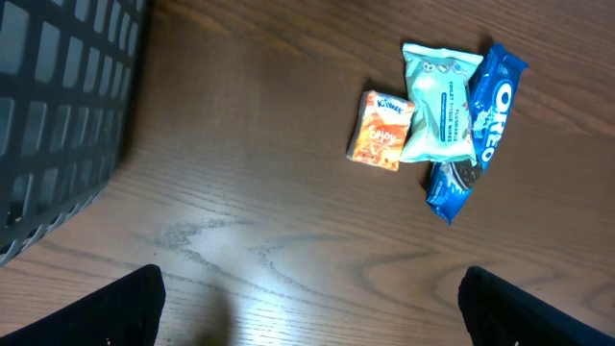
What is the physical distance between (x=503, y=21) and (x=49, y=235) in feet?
1.749

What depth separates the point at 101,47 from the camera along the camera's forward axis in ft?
0.632

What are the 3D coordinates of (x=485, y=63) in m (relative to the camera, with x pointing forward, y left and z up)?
(0.323, -0.183, 0.115)

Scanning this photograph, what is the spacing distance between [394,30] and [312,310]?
32.5 centimetres

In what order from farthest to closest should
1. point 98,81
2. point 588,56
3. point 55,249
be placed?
1. point 588,56
2. point 55,249
3. point 98,81

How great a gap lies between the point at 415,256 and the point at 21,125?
36.5 cm

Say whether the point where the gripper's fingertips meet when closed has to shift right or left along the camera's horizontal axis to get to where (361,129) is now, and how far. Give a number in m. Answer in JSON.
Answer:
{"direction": "right", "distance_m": 0.052}

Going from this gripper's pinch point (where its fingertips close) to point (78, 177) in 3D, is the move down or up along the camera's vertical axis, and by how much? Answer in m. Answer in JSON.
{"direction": "up", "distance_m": 0.031}

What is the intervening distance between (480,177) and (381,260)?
15.6cm

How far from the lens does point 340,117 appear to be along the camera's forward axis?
335 millimetres

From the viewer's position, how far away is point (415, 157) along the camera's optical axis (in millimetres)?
325

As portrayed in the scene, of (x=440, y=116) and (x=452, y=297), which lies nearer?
(x=440, y=116)

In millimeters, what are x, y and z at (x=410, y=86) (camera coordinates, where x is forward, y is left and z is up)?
(323, -104, 91)

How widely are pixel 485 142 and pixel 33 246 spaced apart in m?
0.475

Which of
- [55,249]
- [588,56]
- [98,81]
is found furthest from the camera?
[588,56]

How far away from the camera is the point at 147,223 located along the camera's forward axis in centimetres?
31.8

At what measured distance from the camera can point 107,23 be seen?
0.636 feet

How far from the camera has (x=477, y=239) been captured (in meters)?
0.381

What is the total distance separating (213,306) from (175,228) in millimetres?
96

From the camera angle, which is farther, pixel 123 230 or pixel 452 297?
pixel 452 297

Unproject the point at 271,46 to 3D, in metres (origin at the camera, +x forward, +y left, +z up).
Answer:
(0.315, 0.039, 0.129)

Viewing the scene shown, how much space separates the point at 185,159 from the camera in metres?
0.316

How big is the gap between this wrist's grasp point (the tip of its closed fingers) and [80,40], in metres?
0.178

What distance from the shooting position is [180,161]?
315mm

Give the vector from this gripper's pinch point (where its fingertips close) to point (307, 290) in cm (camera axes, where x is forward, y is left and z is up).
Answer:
(25.9, 0.2, -9.9)

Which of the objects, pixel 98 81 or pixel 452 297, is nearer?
pixel 98 81

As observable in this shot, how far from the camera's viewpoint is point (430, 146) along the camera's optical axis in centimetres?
31.7
